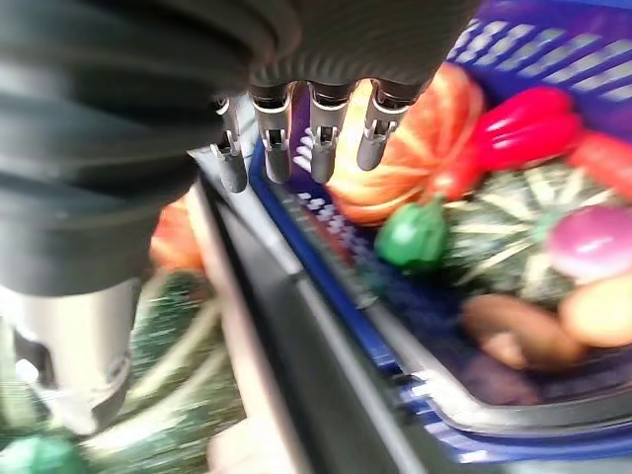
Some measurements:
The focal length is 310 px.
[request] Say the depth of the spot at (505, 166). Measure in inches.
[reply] 14.0 inches from the camera.
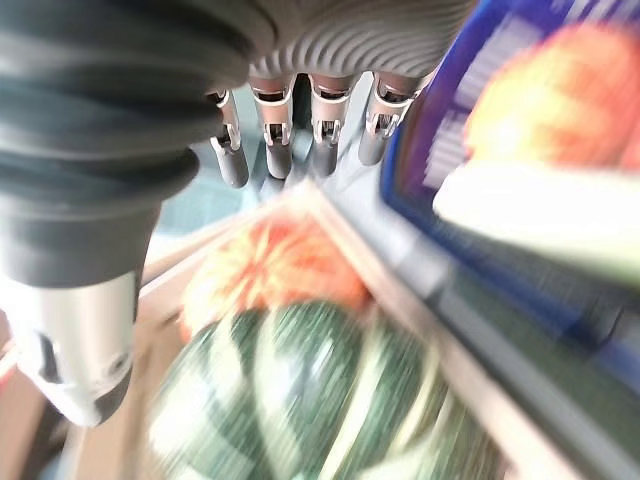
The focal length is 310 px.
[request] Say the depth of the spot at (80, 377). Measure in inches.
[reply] 2.7 inches from the camera.
